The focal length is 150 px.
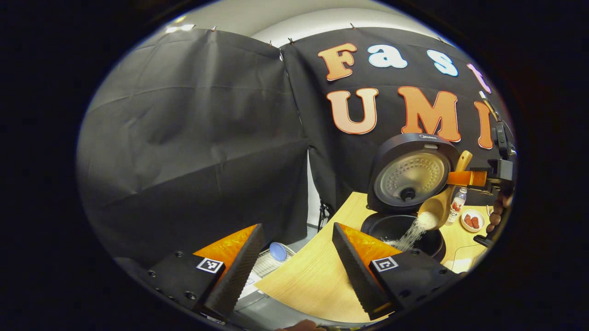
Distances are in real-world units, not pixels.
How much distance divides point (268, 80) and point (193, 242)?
1.117 m

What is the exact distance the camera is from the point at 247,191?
0.687m

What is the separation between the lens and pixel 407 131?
1.968ft

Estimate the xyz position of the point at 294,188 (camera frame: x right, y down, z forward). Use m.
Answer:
(-0.004, 0.167, 1.073)

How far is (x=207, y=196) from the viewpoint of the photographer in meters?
0.510

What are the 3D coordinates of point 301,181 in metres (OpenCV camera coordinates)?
(0.045, 0.118, 1.129)

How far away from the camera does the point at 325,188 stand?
1.174 meters

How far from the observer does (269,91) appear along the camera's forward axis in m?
0.815

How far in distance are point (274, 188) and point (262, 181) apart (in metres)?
0.125

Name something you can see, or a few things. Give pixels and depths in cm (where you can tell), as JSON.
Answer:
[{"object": "rice cooker", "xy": [401, 228], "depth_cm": 31.6}, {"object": "wooden spoon", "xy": [439, 207]}]

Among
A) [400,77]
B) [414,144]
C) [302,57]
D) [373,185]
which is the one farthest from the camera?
[302,57]

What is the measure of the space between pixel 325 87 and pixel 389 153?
0.862 m

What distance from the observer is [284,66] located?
0.952m

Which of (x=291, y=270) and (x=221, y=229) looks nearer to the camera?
(x=291, y=270)

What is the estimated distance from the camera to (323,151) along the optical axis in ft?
3.539

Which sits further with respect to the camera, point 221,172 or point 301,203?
point 301,203

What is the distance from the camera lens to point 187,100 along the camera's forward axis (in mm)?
428

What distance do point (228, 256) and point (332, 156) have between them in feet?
3.447
